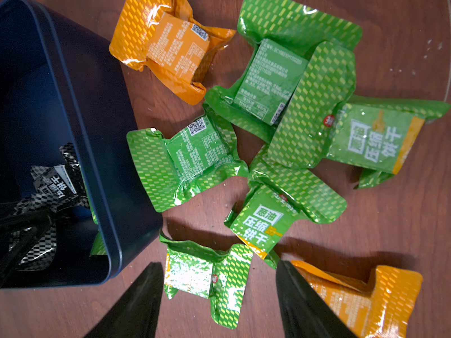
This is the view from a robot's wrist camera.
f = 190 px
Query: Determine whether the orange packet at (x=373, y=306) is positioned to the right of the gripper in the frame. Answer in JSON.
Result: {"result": true}
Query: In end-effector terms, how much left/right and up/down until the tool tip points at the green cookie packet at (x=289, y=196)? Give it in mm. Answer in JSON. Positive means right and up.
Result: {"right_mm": 44, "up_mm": 13}
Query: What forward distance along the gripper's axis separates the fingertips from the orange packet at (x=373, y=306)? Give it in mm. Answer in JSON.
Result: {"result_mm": 11}
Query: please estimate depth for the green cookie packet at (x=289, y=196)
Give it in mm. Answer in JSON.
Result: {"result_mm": 130}
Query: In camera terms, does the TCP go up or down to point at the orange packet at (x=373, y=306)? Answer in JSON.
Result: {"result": "down"}
